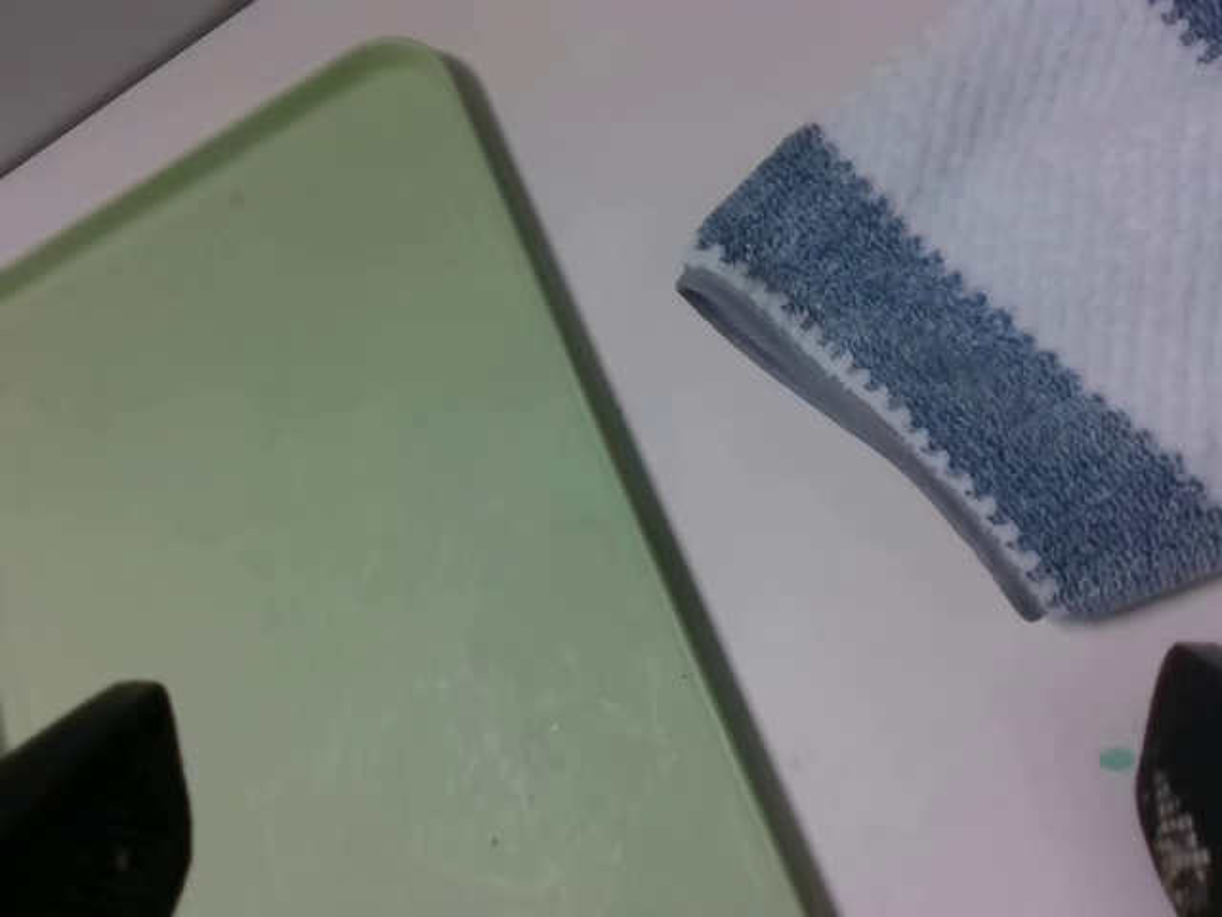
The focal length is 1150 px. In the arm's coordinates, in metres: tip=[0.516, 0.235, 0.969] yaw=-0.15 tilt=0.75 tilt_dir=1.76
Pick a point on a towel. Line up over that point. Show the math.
Towel: at (974, 262)
Where the gripper would land: (871, 791)
Error right in the image ≈ 0.042 m
Error up in the image ≈ 0.136 m
Image right, in the arm's axes = (cos(yaw), sin(yaw)) = (cos(-0.15), sin(-0.15)) = (0.989, -0.149)
Image up, in the arm's axes = (-sin(yaw), cos(yaw)) = (0.149, 0.989)
Move = error right × image right + error up × image up = 0.042 × (0.989, -0.149) + 0.136 × (0.149, 0.989) = (0.062, 0.128) m
Target = tip + move = (0.516, 0.235) + (0.062, 0.128) = (0.578, 0.363) m
Distance to move = √(0.062² + 0.128²) = 0.142 m
Lined up already (within 0.02 m)? 0.142 ≥ 0.02, so no
